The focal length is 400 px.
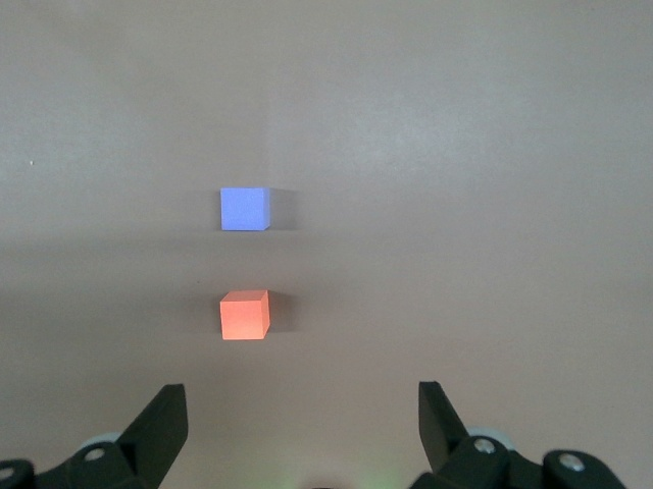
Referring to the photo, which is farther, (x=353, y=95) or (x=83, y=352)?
(x=83, y=352)

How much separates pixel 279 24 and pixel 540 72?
0.388 metres

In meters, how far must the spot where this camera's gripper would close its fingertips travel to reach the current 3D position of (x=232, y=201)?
0.425

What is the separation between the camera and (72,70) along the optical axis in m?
0.583

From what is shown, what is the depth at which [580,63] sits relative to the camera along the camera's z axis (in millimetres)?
570

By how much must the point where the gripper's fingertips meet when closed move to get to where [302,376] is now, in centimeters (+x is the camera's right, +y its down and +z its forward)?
(-3.4, 16.1, 50.2)

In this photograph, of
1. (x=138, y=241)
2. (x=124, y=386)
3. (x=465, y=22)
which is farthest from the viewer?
(x=124, y=386)

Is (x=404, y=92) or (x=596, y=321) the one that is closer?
(x=404, y=92)

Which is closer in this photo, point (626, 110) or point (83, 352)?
point (626, 110)

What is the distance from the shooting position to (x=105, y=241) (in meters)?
0.629

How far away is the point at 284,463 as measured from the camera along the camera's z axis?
696mm

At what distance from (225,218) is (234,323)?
6.23 inches

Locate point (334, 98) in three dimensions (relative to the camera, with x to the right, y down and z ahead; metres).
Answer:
(0.008, -0.220, 0.585)

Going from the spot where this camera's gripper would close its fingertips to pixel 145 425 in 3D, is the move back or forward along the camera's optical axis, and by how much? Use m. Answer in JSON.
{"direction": "back", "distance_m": 0.043}

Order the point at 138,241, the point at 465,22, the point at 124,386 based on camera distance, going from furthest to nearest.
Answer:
the point at 124,386
the point at 138,241
the point at 465,22

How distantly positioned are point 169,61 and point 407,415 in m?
0.681

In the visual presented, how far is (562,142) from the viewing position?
59.0cm

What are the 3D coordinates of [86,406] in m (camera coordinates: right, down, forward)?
(-0.423, 0.281, 0.681)

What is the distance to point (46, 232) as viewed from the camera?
0.627 m

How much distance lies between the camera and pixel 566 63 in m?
0.571

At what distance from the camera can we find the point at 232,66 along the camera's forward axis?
1.900ft

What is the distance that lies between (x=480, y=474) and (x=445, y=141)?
56.0cm

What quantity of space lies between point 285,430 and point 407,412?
8.44 inches

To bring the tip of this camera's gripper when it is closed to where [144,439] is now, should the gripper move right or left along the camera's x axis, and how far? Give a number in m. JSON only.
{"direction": "left", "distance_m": 0.044}

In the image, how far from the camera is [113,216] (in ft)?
2.038

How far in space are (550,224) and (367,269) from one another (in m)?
0.293

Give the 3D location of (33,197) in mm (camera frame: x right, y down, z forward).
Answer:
(-467, -77, 616)
